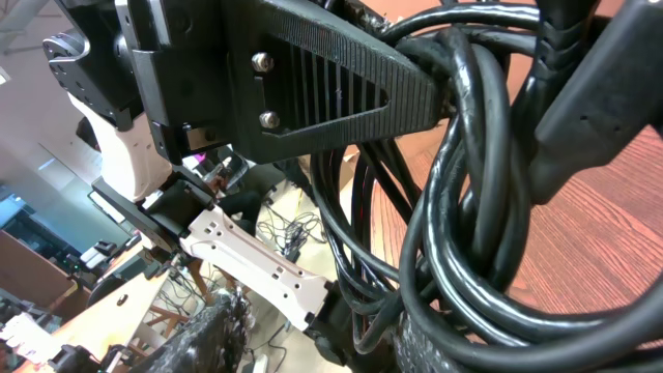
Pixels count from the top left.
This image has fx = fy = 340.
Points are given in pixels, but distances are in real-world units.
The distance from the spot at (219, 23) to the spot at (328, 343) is 15.3 in.
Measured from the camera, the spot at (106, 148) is 12.4 in away.
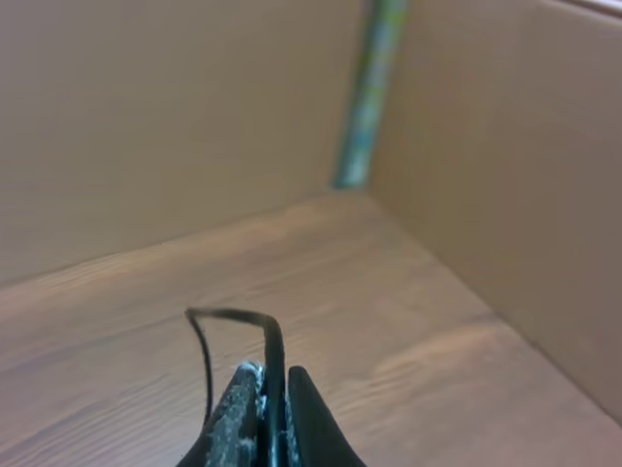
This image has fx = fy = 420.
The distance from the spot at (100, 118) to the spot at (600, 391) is 30.2 in.
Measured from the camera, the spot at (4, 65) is 17.8 in away.
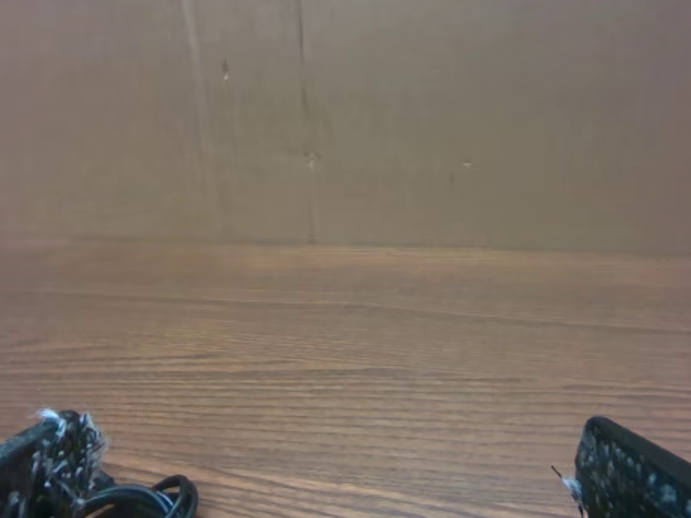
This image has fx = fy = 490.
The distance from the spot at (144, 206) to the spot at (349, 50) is 14.0 in.
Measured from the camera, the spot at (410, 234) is 24.7 in away.
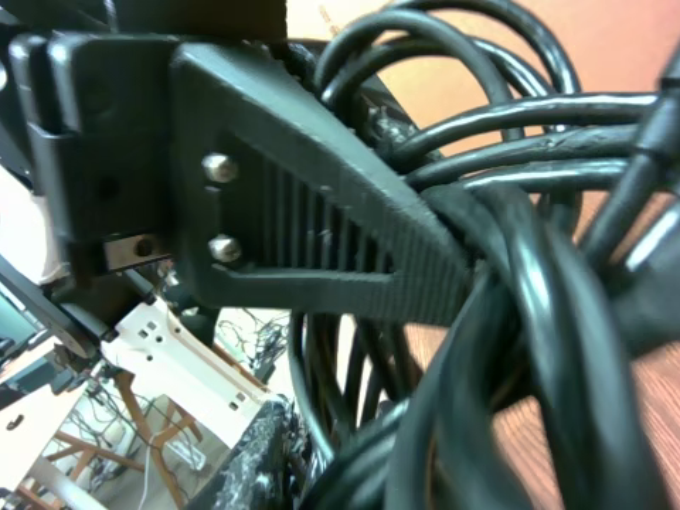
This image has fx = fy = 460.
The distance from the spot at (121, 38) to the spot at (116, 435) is 123.1 in.
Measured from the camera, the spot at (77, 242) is 4.4 in away.
